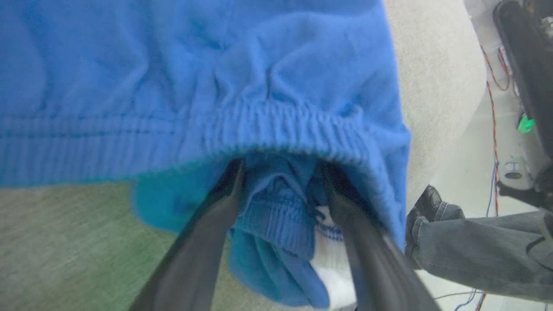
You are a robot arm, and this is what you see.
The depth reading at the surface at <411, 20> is 22 cm.
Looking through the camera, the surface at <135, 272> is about 9 cm away.
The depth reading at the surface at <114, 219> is 8 cm.
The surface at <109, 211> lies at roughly 8 cm from the camera.
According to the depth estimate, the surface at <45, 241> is 7 cm from the camera.
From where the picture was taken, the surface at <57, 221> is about 7 cm away.
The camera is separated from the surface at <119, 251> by 8 cm.
